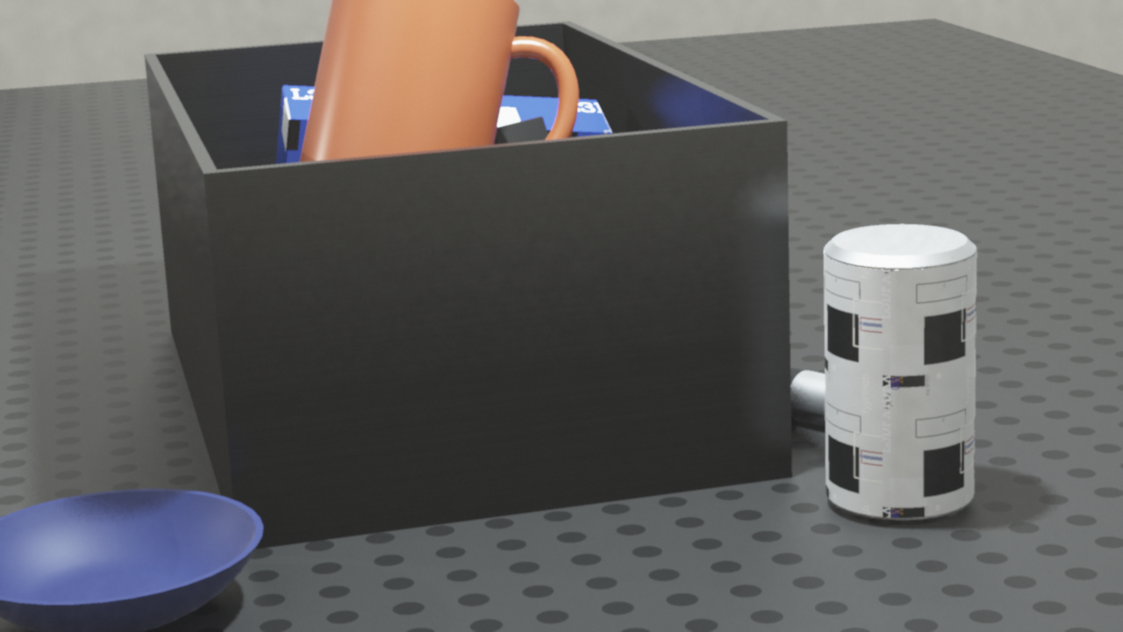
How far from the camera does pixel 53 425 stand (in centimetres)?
110.6

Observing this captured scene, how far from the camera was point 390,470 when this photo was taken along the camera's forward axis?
0.929 meters

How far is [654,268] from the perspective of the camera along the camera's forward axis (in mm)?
937

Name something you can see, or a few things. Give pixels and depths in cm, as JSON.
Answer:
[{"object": "bowl", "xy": [121, 558], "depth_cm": 90.0}]

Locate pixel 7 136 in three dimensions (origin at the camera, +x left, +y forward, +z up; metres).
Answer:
(0.520, 1.958, 0.168)

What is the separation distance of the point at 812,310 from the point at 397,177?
1.407 feet

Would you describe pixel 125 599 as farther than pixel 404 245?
No

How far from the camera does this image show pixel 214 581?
0.823 meters

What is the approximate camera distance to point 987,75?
6.729ft

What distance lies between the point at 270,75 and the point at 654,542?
46.6 cm

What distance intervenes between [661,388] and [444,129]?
0.508ft

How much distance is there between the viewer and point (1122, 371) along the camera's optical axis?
1.116 metres

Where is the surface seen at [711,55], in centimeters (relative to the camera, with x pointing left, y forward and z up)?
(-16.3, 225.4, 28.1)

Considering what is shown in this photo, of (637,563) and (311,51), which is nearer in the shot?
(637,563)

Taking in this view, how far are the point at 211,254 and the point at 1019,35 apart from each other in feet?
13.356

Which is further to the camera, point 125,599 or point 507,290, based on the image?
point 507,290

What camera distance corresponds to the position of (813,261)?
1374mm

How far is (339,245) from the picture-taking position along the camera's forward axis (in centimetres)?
89.7
